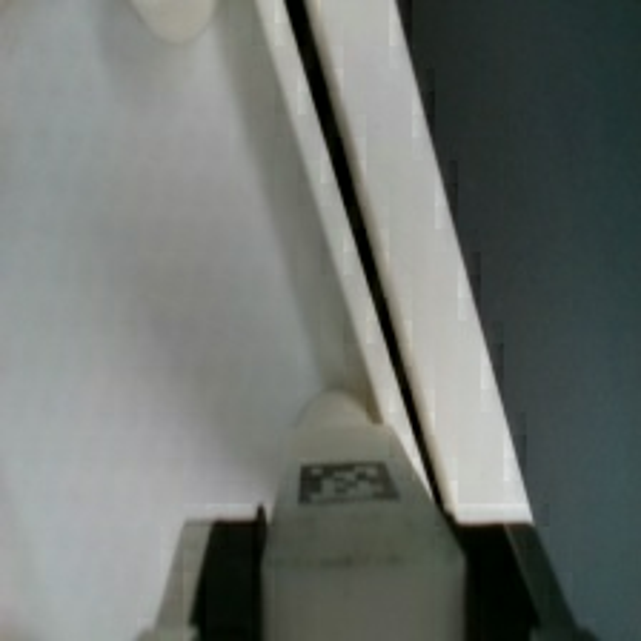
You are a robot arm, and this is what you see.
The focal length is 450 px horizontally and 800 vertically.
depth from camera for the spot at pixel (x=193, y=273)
0.159 metres
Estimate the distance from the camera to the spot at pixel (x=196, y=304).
0.160 metres
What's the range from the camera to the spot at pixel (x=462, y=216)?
0.162 metres
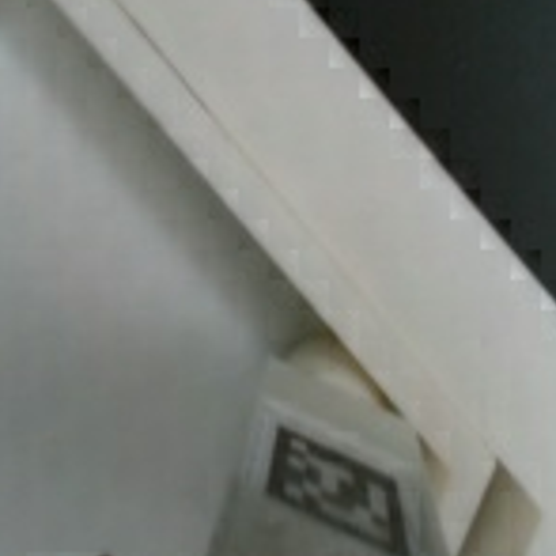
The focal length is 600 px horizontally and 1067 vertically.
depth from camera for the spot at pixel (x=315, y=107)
0.115 metres
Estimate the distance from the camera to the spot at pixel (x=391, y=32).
0.141 metres
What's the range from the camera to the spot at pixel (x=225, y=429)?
0.148 metres
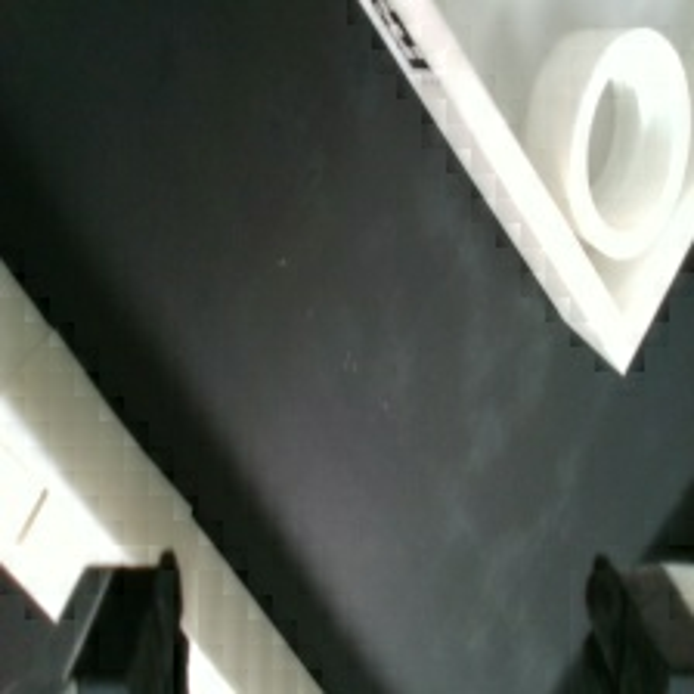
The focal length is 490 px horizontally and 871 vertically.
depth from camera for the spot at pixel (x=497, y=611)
0.176 metres
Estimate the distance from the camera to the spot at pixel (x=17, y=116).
0.127 metres
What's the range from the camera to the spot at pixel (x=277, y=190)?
0.140 metres
